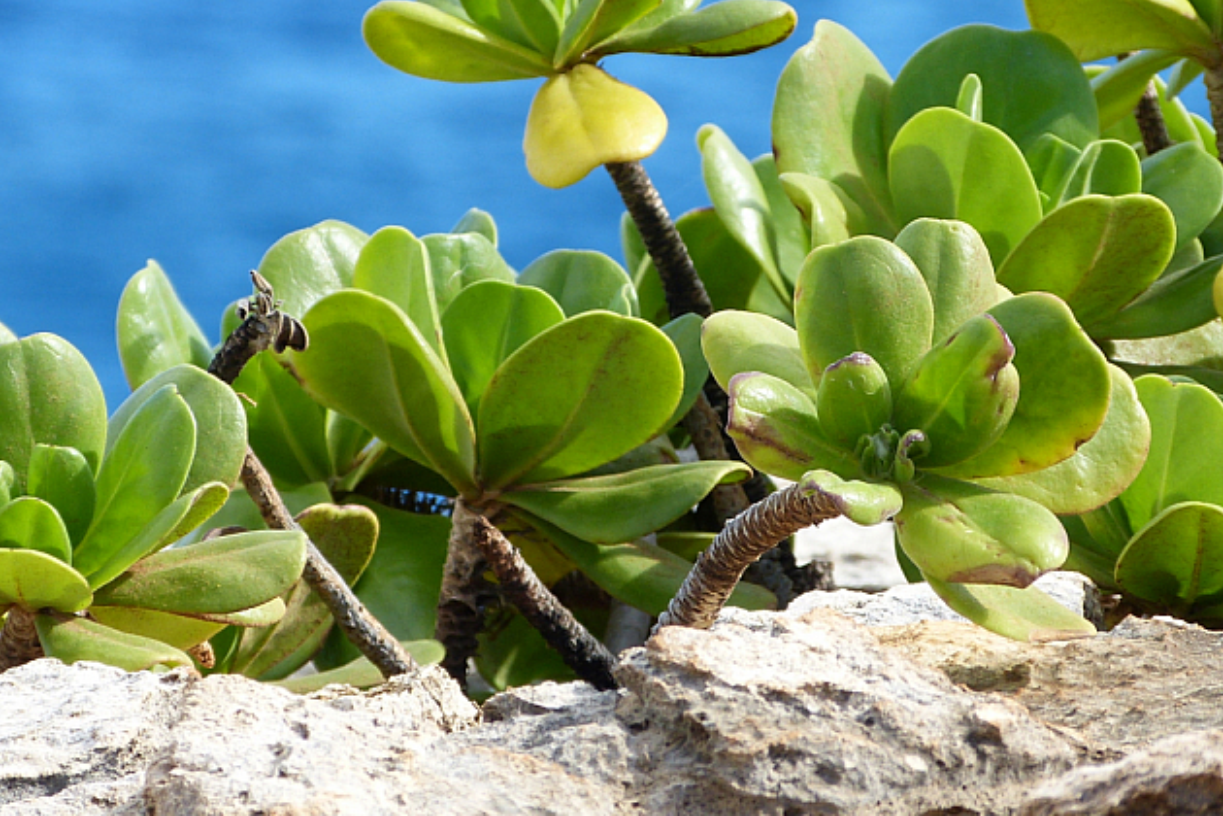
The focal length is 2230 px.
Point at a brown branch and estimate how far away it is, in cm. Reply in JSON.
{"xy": [270, 502], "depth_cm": 73.7}
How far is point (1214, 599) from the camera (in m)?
0.715
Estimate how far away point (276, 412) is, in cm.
83.2
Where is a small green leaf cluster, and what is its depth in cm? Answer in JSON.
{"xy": [26, 490], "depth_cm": 71.8}
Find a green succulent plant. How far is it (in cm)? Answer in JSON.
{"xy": [963, 175], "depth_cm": 77.7}
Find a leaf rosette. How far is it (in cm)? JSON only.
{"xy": [575, 30], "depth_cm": 84.2}
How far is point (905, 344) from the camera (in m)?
0.631
